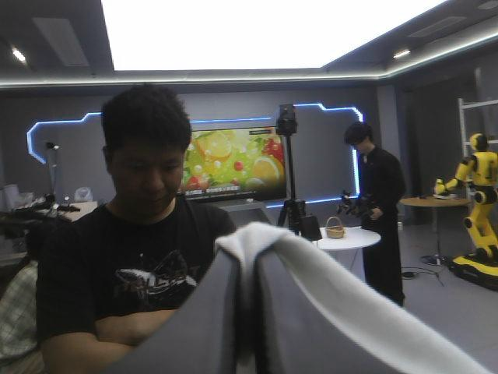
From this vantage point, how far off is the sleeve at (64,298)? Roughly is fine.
28 inches.
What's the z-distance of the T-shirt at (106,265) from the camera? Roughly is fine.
31 inches, roughly.
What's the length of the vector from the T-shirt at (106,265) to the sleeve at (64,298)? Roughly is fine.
4 inches or so.
